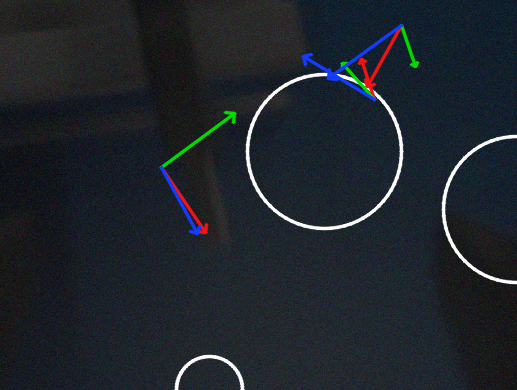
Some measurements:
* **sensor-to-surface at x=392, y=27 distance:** 226 millimetres.
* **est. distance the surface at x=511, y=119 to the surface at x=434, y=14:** 24 millimetres.
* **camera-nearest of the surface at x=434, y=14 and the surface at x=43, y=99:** The surface at x=43, y=99.
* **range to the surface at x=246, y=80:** 200 millimetres.
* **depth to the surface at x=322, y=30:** 225 millimetres.
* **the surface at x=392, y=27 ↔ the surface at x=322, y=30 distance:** 13 millimetres.
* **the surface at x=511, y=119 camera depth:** 225 millimetres.
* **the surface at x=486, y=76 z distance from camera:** 226 millimetres.
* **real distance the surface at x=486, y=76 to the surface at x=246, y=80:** 51 millimetres.
